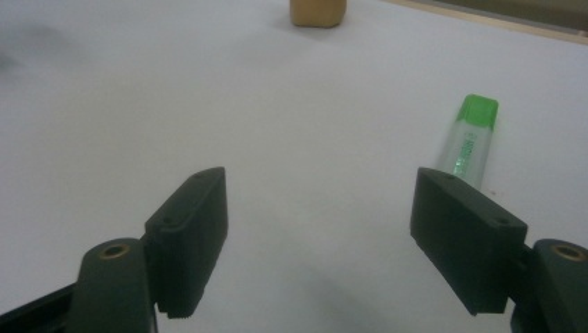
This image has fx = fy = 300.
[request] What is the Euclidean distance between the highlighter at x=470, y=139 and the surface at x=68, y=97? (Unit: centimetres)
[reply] 31.6 cm.
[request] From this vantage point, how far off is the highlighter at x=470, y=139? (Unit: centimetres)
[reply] 19.6 cm.
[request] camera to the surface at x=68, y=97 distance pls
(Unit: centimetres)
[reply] 25.5 cm.
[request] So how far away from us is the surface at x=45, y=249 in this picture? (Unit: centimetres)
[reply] 16.0 cm.
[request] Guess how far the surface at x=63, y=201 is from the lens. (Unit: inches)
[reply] 7.1 in.
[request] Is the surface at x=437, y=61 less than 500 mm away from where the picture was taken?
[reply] Yes.
